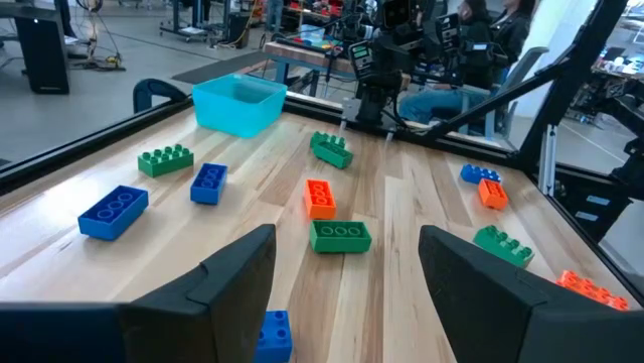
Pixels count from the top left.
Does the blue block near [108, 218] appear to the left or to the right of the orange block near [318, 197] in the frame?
Left

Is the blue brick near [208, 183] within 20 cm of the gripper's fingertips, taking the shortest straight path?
No

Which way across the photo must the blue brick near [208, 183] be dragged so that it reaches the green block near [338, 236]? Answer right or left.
Right

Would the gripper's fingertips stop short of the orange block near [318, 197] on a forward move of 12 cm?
Yes

